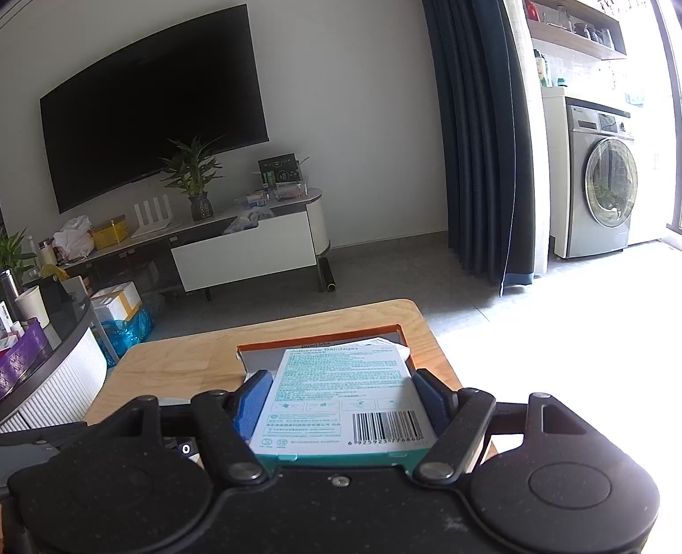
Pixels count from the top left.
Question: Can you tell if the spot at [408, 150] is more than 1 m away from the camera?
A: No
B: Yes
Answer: B: Yes

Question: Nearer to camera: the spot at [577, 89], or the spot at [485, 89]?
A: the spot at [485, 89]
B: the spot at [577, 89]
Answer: A: the spot at [485, 89]

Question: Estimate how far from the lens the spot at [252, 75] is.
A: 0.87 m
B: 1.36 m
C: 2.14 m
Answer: B: 1.36 m

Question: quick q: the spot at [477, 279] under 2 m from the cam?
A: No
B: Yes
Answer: B: Yes

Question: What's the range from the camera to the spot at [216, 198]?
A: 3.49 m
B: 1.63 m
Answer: B: 1.63 m

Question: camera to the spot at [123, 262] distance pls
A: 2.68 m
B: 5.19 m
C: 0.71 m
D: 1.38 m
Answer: D: 1.38 m

